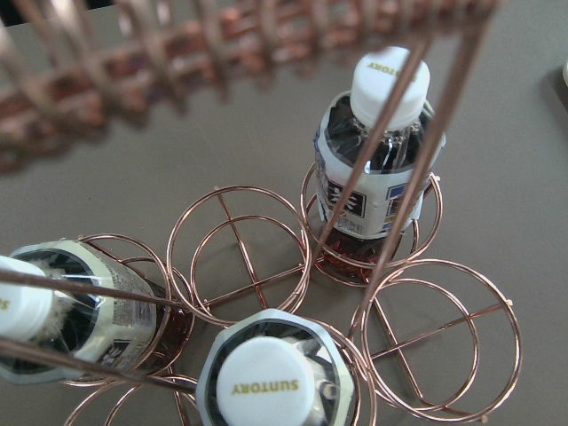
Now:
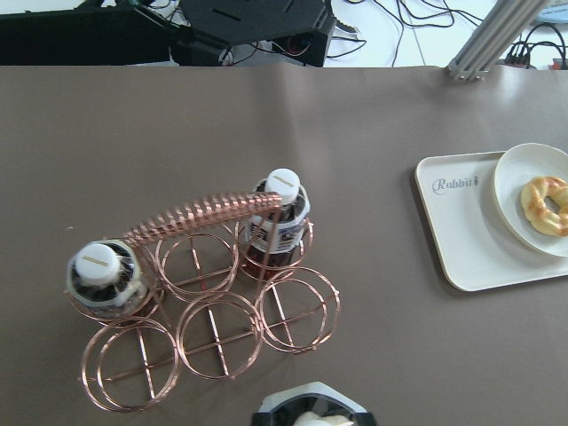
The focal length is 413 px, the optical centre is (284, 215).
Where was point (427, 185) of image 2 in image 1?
out of view
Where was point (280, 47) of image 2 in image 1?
out of view
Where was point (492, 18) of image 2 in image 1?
out of view
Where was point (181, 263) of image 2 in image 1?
[225, 266]
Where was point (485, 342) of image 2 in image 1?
out of view
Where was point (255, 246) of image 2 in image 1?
[340, 228]
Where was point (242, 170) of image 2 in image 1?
[296, 119]
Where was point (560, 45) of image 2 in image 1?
out of view
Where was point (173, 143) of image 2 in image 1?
[191, 98]
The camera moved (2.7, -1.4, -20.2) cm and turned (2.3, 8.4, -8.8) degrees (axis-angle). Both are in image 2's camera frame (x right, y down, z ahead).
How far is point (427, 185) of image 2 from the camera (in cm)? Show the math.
Match in image 1: out of view, so can't triangulate
Estimated depth ≈ 65.6 cm
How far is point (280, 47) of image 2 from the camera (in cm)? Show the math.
Match in image 1: out of view, so can't triangulate
Estimated depth ≈ 80.5 cm
